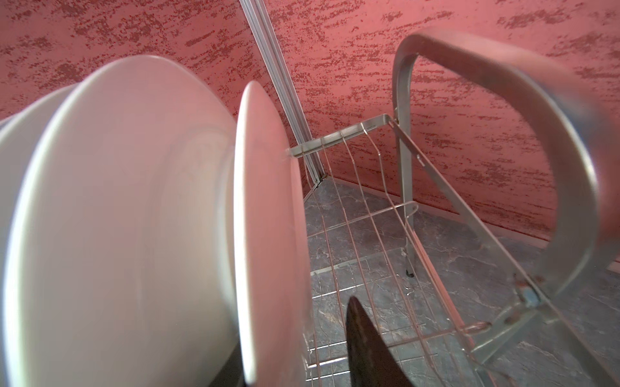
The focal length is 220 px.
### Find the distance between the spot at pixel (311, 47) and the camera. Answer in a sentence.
In camera coordinates, the spot at pixel (311, 47) has a depth of 17.4 in.

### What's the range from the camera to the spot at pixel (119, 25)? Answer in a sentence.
The distance from the camera to the spot at pixel (119, 25) comes out to 12.7 in.

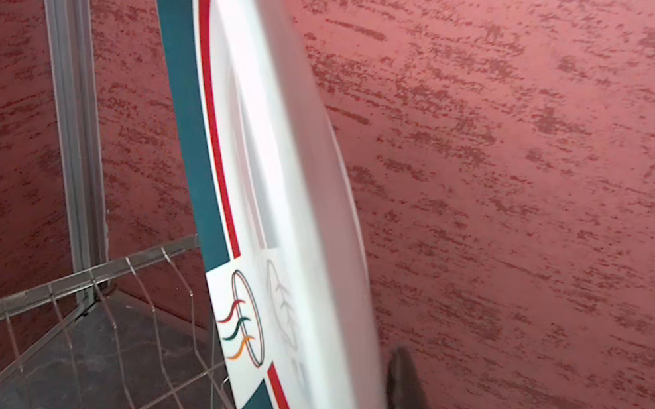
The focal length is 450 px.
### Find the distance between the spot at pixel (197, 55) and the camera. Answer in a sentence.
In camera coordinates, the spot at pixel (197, 55) has a depth of 5.8 in.

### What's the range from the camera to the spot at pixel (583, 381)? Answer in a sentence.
The distance from the camera to the spot at pixel (583, 381) comes out to 20.4 in.

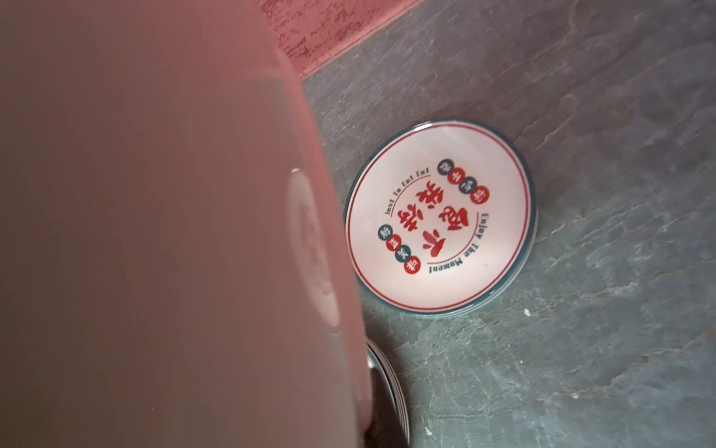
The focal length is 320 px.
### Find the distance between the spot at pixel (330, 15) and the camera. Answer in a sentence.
In camera coordinates, the spot at pixel (330, 15) has a depth of 20.1 in.

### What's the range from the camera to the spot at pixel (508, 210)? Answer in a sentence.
The distance from the camera to the spot at pixel (508, 210) comes out to 12.0 in.

